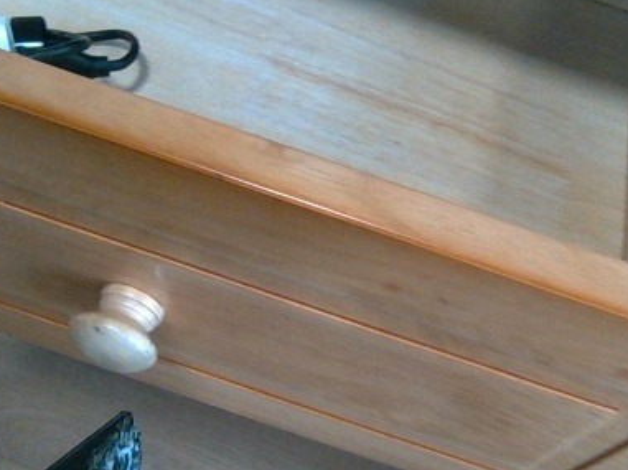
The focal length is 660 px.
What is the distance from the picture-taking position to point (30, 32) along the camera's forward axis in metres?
0.279

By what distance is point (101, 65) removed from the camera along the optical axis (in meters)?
0.287

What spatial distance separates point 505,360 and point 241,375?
0.298 feet

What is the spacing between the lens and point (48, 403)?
1.646ft

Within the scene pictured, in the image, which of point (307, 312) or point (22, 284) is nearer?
point (307, 312)

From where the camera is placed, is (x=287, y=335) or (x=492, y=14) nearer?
(x=287, y=335)

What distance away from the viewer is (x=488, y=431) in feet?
0.619

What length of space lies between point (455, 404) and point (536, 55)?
0.219 m

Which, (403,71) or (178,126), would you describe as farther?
(403,71)

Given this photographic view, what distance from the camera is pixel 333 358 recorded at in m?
0.182

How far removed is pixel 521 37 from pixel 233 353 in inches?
9.31

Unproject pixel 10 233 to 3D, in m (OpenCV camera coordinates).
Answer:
(-0.082, 0.000, 0.182)

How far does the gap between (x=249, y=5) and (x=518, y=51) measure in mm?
135

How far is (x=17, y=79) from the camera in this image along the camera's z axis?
140 mm

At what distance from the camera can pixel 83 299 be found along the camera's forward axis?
202mm

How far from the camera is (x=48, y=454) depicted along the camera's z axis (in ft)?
1.583

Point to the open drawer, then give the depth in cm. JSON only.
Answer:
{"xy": [361, 233], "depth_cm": 13.5}

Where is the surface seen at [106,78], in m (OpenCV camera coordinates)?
(-0.088, -0.066, 0.289)
